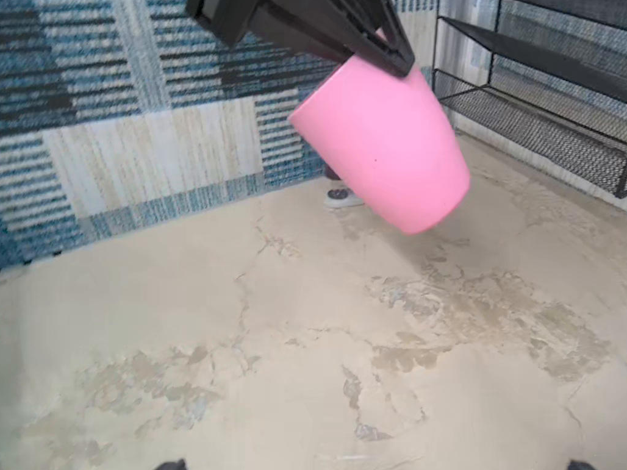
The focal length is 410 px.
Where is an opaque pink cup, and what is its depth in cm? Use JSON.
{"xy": [371, 120], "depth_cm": 21.3}
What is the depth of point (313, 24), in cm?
18.4
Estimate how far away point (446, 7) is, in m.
0.703
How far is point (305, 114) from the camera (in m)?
0.218
